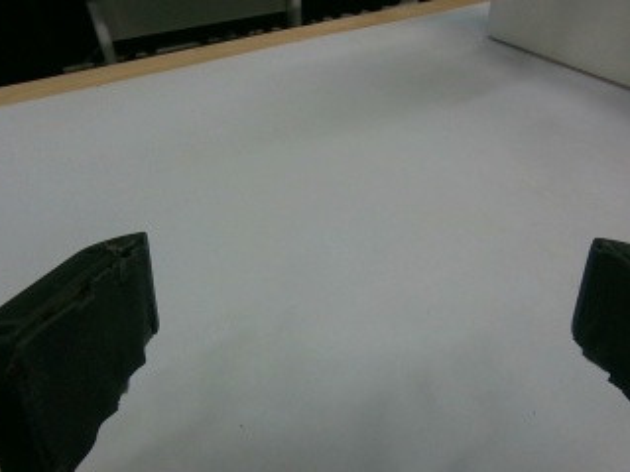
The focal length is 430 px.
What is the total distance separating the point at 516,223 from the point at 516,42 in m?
0.28

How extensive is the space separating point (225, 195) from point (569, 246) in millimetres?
193

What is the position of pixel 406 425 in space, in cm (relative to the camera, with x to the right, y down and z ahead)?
(3.3, 6.9, 15.4)

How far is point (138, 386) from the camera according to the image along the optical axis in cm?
16.6

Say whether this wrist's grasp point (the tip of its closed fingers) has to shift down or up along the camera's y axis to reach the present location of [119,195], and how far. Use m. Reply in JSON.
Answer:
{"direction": "up", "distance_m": 0.032}

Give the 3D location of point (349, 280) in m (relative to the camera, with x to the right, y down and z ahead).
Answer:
(0.017, 0.021, 0.205)

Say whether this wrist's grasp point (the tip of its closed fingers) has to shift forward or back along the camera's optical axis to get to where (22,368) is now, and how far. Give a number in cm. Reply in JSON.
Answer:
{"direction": "back", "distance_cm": 5.7}

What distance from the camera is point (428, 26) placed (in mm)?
484

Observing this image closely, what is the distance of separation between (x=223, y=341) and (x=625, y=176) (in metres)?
0.27

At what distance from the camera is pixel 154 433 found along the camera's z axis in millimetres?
153

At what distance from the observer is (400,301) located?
0.641ft

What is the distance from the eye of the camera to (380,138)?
302 mm

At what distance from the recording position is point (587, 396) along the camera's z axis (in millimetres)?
161

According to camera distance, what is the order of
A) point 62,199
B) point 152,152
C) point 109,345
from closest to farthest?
point 109,345
point 62,199
point 152,152

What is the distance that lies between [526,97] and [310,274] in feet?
0.87

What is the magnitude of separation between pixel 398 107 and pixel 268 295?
209 millimetres

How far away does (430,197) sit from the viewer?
252 millimetres

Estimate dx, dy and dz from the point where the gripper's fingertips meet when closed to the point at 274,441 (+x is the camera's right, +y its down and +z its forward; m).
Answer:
(-0.026, 0.065, 0.037)

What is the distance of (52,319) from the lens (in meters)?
0.06

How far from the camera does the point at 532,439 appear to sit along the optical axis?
0.490 feet

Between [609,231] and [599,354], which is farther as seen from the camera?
[609,231]

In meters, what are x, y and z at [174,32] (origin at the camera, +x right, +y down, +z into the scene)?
(-0.530, -0.769, 1.618)

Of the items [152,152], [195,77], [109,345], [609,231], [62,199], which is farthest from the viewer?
[195,77]

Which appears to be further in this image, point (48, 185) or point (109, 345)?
point (48, 185)

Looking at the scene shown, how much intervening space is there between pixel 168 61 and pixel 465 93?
30.8cm

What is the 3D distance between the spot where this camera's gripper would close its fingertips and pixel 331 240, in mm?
113

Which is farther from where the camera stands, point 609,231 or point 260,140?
point 260,140
